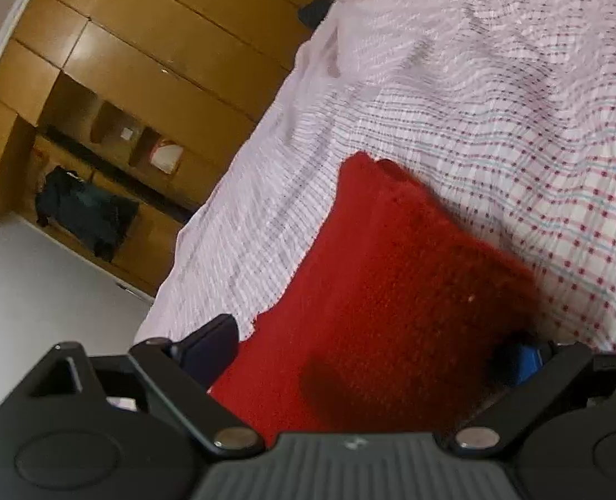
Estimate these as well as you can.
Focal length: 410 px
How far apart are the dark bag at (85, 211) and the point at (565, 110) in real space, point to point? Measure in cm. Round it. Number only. 335
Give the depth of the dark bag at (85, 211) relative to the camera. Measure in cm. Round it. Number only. 292
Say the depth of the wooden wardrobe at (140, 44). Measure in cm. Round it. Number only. 235
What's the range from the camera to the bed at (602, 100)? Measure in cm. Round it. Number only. 13
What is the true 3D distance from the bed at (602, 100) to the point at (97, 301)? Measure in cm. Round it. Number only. 356
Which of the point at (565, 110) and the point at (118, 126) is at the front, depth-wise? point at (565, 110)
